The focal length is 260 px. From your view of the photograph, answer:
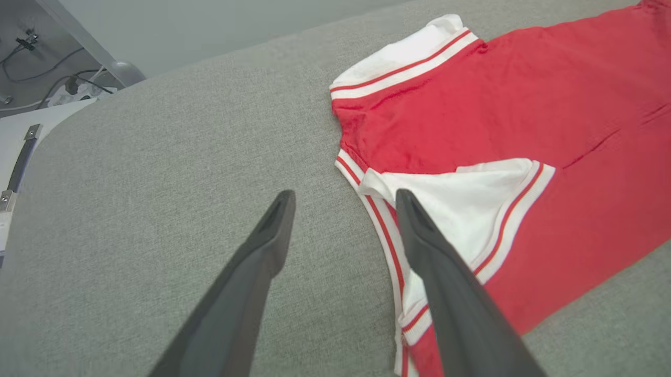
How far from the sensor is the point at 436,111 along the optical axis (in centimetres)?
22.9

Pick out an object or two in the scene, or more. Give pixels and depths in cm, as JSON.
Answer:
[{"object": "grey bench", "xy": [173, 156], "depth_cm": 23.5}, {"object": "red garment", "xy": [523, 104], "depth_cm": 23.1}]

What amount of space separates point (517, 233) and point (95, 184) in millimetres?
363

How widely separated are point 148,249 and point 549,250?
30.4cm

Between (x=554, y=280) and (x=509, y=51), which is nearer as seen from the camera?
(x=554, y=280)

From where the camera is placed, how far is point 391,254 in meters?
0.185

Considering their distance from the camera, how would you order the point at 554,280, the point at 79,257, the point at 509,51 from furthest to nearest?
the point at 509,51 → the point at 79,257 → the point at 554,280

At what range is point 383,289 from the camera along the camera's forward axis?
179 mm

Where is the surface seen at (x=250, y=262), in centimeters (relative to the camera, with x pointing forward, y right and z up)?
(7.2, -2.4, -2.4)

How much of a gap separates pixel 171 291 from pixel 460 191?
226 millimetres

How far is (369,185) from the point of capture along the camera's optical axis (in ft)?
0.603

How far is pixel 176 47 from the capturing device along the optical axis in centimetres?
48.3

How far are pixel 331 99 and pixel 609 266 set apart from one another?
0.256 metres

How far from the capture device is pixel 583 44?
10.19 inches

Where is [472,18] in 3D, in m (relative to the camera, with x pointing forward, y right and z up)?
(0.293, 0.161, 0.189)

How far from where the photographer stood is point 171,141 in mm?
243

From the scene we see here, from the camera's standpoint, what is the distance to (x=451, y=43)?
24.7 cm

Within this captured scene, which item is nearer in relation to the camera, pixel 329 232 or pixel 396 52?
pixel 329 232
